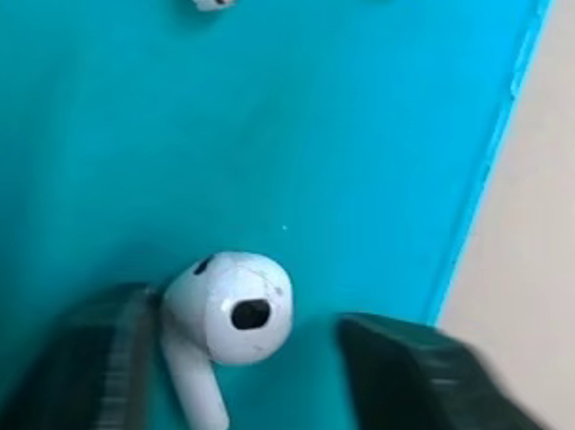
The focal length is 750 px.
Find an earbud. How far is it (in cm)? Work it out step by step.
Location: (226, 311)
Edges: (177, 391), (263, 257)
Apparent size = √((263 - 177)² + (391 - 257)²) = 159 px
True size ≈ 2.1 cm
Distance = focal length × true size / apparent size = 750 × 2.1 / 159 = 9.9 cm
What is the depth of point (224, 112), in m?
0.093
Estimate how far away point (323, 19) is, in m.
0.094
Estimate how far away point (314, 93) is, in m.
0.098
